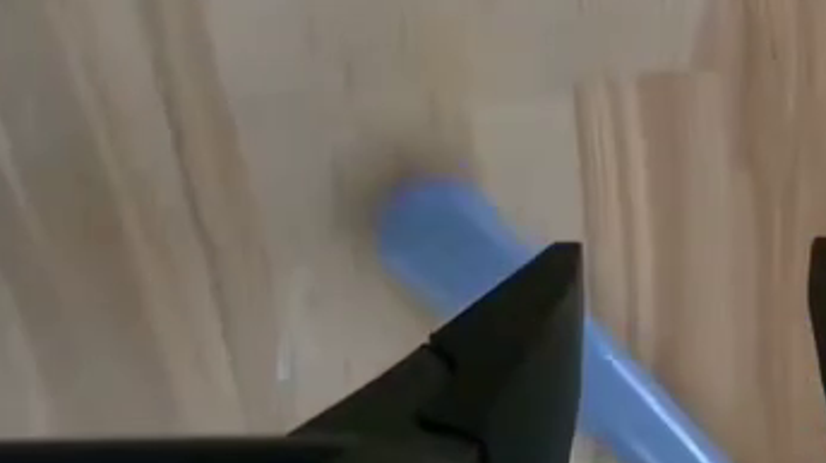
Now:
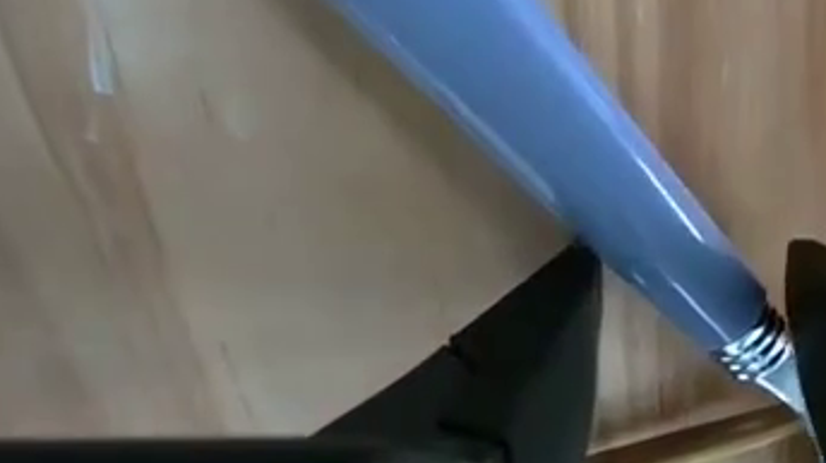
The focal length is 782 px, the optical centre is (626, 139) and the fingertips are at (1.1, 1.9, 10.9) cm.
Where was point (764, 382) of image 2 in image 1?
out of view
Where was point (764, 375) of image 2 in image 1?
out of view
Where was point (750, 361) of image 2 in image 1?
out of view
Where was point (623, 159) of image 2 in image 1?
[629, 387]
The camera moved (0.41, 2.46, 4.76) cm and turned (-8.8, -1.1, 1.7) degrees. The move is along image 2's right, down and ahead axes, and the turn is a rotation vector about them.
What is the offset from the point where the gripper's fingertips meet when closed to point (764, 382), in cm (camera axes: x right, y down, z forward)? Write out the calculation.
Same point in image 1: out of view, so can't triangulate
Depth ≈ 11.2 cm
Right of the camera = (x - centre x) · depth / focal length = (764 - 626) · 11.2 / 782 = 2.0 cm
Down from the camera = (y - centre y) · depth / focal length = (382 - 139) · 11.2 / 782 = 3.5 cm
From the fingertips = (right, down, depth) - fingertips = (2.0, 3.5, 11.2) - (1.1, 1.9, 10.9) = (0.9, 1.6, 0.3) cm
Would closing now pinch that exact spot? maybe
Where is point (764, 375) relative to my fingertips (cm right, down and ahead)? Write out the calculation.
Same point in image 1: out of view, so can't triangulate
Depth ≈ 11.1 cm
Right of the camera = (x - centre x) · depth / focal length = (764 - 626) · 11.1 / 782 = 2.0 cm
Down from the camera = (y - centre y) · depth / focal length = (375 - 139) · 11.1 / 782 = 3.3 cm
From the fingertips = (right, down, depth) - fingertips = (2.0, 3.3, 11.1) - (1.1, 1.9, 10.9) = (0.9, 1.4, 0.2) cm
Would closing now pinch that exact spot? maybe
